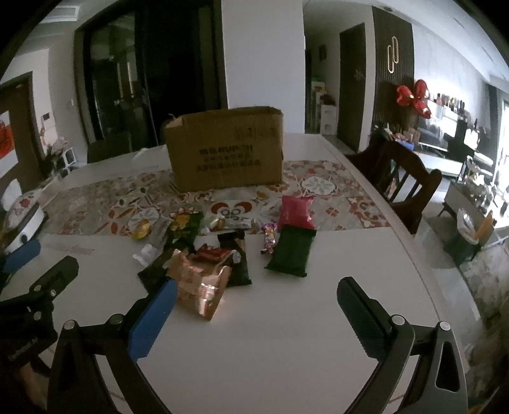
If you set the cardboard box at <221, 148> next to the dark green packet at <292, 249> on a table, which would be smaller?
dark green packet
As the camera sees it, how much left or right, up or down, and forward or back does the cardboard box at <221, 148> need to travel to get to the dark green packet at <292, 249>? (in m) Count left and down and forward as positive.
-0.113, 0.172, -0.096
